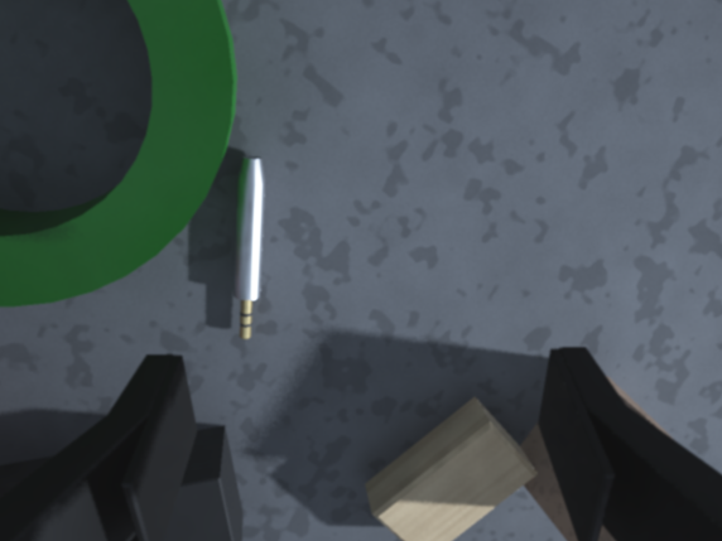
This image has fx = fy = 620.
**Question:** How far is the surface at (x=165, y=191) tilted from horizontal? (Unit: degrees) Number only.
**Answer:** 0

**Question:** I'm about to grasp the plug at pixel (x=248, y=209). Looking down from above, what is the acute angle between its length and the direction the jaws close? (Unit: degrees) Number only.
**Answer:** 84

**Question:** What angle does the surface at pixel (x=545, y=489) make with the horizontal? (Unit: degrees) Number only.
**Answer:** 76

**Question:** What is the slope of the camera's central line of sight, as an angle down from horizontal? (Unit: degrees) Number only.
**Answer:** 68

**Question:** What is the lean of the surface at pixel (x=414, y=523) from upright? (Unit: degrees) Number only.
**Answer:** 90

